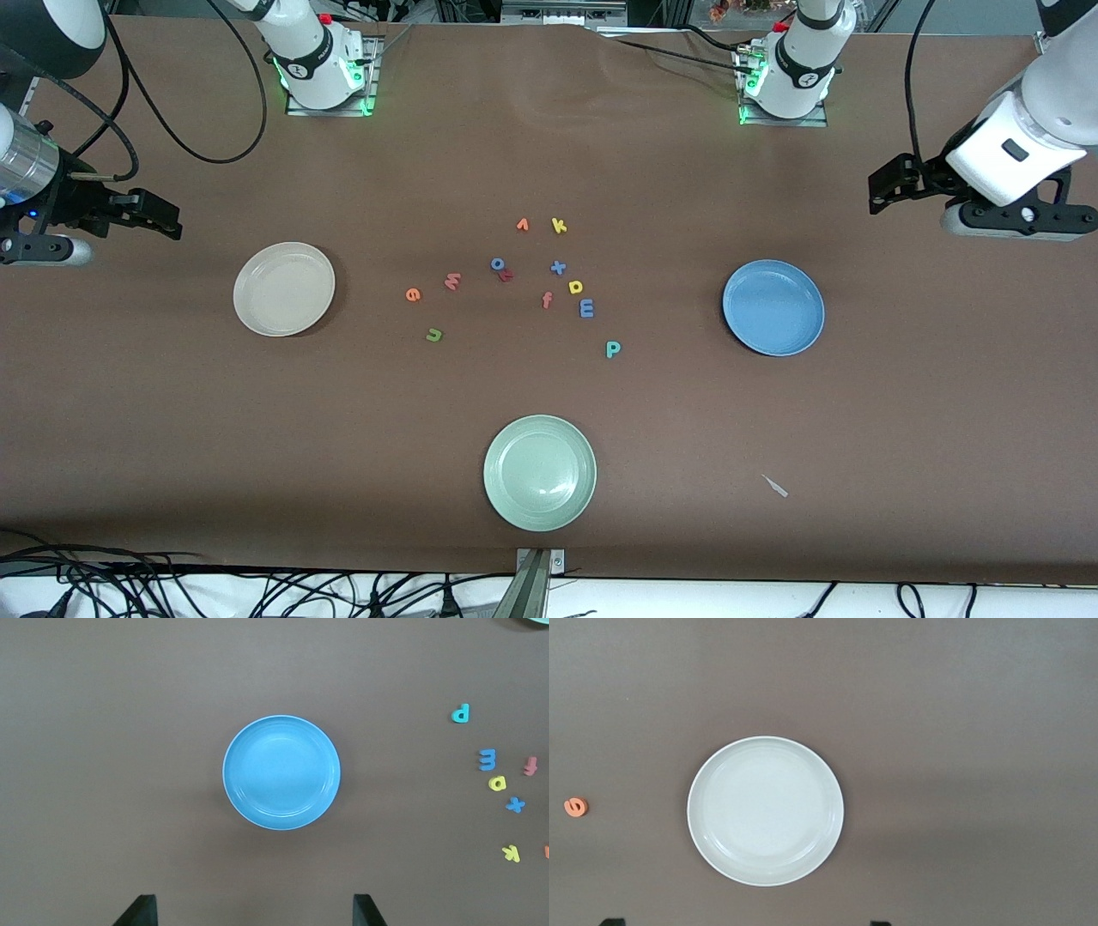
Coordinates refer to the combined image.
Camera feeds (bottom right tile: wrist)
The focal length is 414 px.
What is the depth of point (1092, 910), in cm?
58.5
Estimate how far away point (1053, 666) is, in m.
0.516
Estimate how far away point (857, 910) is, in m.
0.579
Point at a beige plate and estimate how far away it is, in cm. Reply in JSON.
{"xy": [766, 812], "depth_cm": 54.4}
